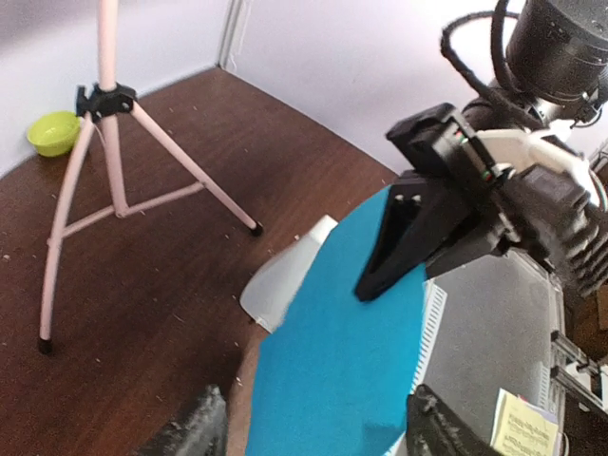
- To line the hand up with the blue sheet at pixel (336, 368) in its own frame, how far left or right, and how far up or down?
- Right by 11 mm, then down by 37 mm.
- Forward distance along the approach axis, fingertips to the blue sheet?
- Approximately 50 mm.
